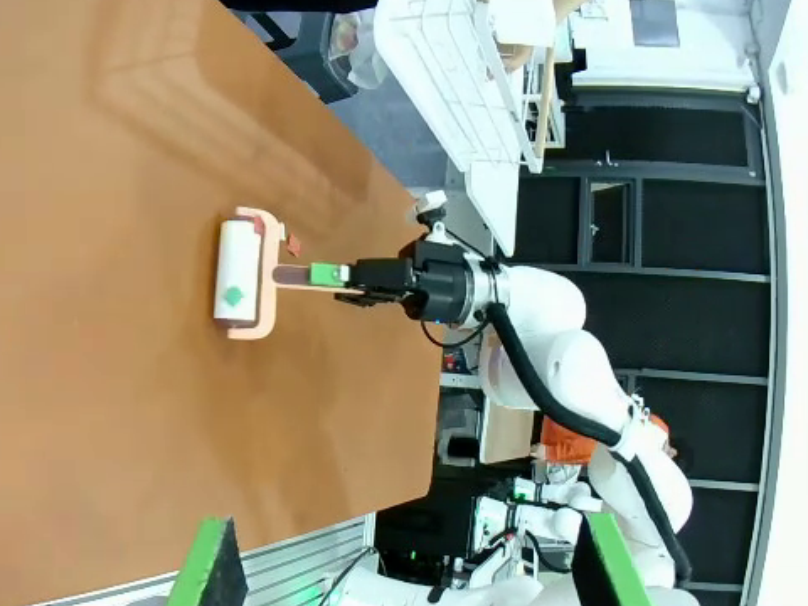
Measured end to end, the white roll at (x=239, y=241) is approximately 10.4 centimeters.
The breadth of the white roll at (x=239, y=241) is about 4.3 centimeters.
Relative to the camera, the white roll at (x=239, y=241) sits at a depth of 59.2 centimeters.
